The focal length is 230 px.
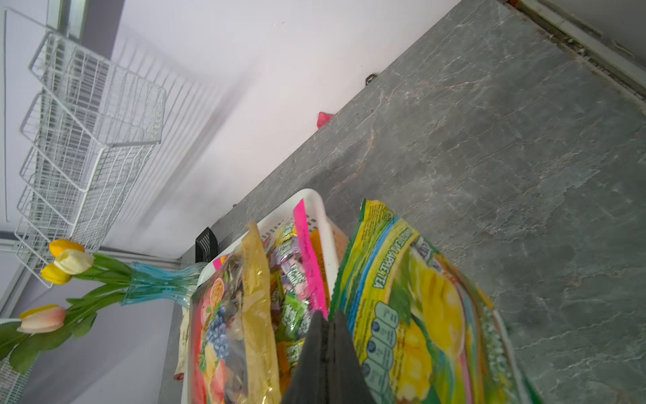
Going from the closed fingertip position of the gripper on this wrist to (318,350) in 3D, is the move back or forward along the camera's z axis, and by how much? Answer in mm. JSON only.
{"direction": "back", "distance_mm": 22}

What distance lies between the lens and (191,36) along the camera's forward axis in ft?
1.145

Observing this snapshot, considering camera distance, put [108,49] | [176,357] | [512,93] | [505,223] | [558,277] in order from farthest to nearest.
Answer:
[176,357]
[108,49]
[512,93]
[505,223]
[558,277]

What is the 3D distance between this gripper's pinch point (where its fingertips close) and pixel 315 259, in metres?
0.149

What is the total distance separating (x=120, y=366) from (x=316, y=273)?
34.25 inches

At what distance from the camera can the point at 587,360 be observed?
0.170 metres

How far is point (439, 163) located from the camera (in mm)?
290

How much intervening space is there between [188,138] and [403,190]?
0.452m

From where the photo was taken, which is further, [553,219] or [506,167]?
[506,167]

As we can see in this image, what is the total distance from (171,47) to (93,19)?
94mm

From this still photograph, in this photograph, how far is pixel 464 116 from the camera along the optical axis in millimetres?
286

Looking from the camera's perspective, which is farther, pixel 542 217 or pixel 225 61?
pixel 225 61

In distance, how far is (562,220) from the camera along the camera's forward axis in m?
0.201

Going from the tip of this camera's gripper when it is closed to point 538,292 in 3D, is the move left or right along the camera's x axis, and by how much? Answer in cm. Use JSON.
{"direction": "right", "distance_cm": 18.7}

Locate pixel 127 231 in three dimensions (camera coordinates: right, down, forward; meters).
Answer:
(-0.633, 0.103, 0.728)

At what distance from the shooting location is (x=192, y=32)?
345 millimetres

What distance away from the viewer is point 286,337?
23.1 cm

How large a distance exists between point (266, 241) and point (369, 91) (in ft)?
1.012

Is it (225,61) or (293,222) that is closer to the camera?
(293,222)

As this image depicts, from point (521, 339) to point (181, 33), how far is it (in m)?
0.543

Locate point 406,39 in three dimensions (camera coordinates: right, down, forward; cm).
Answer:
(13.4, -23.7, 36.7)

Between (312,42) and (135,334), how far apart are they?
0.968 meters

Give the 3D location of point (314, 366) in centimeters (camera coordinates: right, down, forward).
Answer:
(-0.3, 4.7, 6.7)

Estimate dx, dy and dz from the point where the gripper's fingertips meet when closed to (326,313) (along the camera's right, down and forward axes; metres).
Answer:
(0.001, 0.054, 0.123)

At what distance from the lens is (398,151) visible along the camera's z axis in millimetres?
337

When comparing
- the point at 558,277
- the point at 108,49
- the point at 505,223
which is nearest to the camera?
the point at 558,277

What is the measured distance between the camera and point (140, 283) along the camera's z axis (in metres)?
0.466
